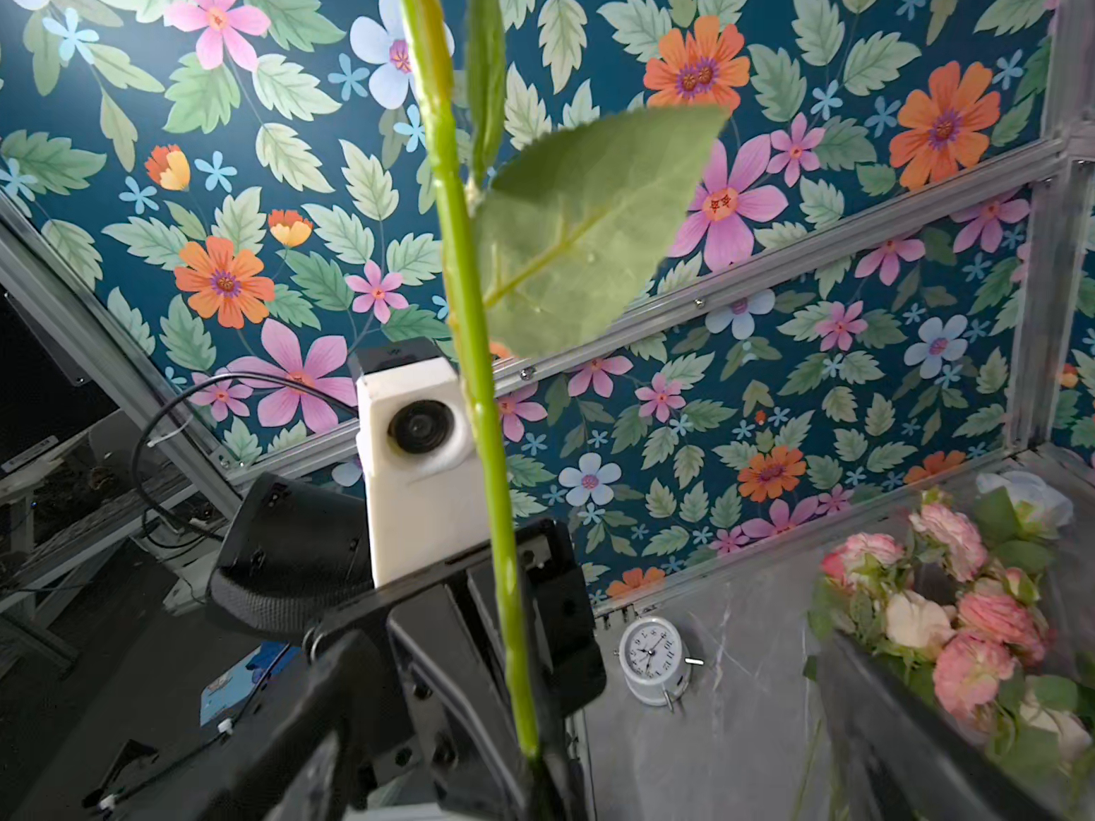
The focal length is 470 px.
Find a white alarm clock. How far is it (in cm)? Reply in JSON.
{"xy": [652, 654], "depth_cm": 58.9}
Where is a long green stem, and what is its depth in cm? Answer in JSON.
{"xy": [525, 725], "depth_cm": 11.5}
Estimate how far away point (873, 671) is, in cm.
7.8
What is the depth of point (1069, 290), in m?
0.578
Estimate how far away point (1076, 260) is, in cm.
56.0
